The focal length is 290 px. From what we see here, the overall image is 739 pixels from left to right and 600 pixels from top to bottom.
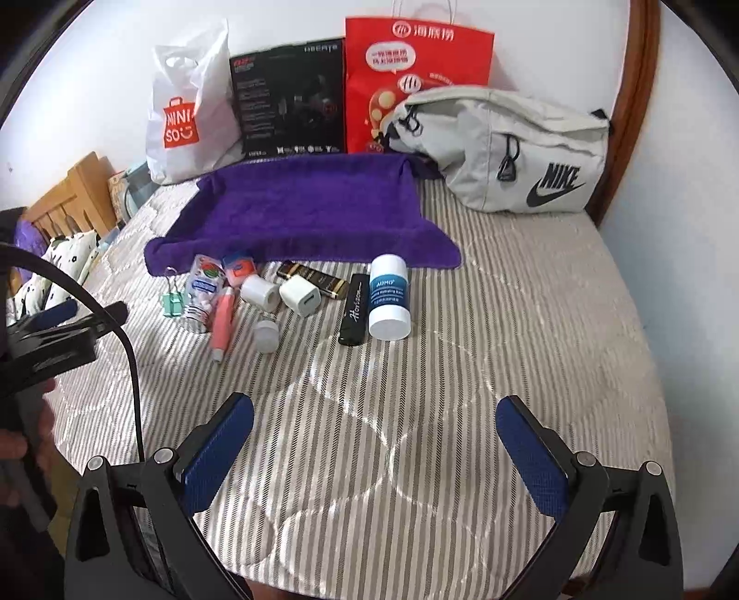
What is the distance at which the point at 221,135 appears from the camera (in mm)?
406

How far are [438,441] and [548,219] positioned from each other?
1.283 feet

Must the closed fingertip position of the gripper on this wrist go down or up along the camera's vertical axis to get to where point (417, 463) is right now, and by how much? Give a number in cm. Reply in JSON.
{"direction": "down", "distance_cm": 7.7}

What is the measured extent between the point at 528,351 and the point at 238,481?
0.284 meters

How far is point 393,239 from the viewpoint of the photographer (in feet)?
0.939

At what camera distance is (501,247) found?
0.335 metres

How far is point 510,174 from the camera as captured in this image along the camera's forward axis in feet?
1.021

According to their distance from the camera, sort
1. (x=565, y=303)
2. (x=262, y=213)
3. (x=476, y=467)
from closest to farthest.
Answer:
1. (x=476, y=467)
2. (x=565, y=303)
3. (x=262, y=213)

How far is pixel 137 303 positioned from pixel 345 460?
328 millimetres

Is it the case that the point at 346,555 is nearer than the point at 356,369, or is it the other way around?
the point at 346,555

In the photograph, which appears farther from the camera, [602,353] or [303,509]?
[602,353]

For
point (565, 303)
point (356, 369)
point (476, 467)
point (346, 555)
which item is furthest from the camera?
point (565, 303)

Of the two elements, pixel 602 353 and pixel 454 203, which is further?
pixel 454 203

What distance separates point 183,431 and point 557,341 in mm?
376

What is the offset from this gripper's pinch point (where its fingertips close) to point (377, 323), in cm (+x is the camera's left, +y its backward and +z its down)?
(-0.1, -10.6, -2.9)

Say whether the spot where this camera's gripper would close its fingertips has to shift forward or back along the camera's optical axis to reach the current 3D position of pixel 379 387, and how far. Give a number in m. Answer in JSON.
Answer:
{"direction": "forward", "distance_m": 0.098}

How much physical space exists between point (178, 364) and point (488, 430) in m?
0.294

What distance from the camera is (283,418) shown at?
0.688ft

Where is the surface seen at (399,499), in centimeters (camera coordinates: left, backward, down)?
(-1.7, -17.6, 13.6)

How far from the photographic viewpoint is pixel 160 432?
0.623 ft

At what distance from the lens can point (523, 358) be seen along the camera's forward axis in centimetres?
24.5

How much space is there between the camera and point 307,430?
0.205m

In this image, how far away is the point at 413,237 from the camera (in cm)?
28.4

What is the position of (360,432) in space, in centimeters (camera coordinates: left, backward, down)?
(1.2, -20.6, 9.2)

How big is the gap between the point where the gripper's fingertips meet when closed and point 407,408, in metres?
0.099

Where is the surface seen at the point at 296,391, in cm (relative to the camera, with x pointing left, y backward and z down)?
(6.5, -22.4, 6.4)

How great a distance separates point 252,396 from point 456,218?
0.331 meters
